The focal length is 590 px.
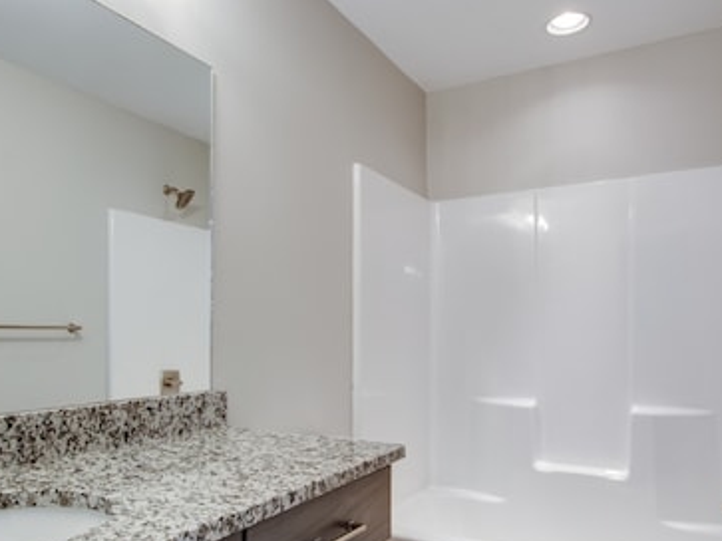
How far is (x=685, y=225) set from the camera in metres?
2.59

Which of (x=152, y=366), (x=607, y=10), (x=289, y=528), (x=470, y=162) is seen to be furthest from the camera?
(x=470, y=162)

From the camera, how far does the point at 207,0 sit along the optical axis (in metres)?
1.69

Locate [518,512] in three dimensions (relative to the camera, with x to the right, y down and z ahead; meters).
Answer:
(0.71, 1.11, 2.67)

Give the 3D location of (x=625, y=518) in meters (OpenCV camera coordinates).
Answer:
(1.11, 1.05, 2.50)

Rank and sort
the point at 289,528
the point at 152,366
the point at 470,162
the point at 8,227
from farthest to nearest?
the point at 470,162, the point at 152,366, the point at 8,227, the point at 289,528

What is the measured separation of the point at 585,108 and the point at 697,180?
1.86 ft

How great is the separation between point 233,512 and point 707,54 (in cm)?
271

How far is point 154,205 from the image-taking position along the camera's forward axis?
1476 millimetres

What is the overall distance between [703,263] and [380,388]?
4.66 feet

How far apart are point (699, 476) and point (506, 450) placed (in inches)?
30.1

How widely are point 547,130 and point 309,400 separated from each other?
1.75 meters

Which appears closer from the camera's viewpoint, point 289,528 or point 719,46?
point 289,528

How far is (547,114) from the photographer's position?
2894mm

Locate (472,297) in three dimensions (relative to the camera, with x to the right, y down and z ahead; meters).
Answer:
(0.54, 0.14, 2.95)

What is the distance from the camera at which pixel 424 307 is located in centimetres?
295

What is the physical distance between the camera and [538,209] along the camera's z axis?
285 cm

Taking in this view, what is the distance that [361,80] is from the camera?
2.51 metres

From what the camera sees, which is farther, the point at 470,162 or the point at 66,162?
the point at 470,162

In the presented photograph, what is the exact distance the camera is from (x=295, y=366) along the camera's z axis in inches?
76.5

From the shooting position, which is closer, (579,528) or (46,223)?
(46,223)

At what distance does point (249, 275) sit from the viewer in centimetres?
176

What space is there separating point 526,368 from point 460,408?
37 cm
